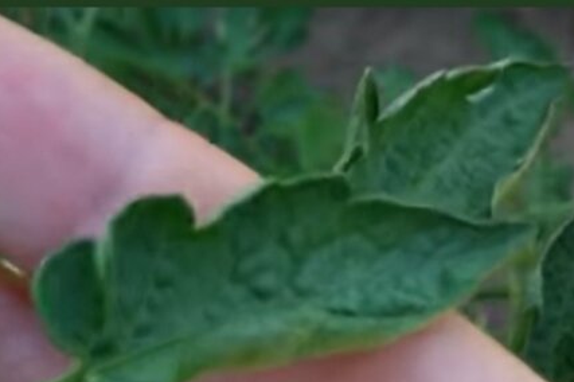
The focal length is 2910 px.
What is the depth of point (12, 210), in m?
0.303
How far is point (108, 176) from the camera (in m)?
0.300
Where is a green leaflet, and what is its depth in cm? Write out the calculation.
Pixel: (253, 293)
Edge pixels: (62, 345), (522, 229)
Span in pixels = √((522 − 62)² + (345 − 229)²) = 474 px
True span ≈ 4.3 cm
Depth = focal length × true span / span in pixels = 2910 × 4.3 / 474 = 26.4 cm
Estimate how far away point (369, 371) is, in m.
0.295
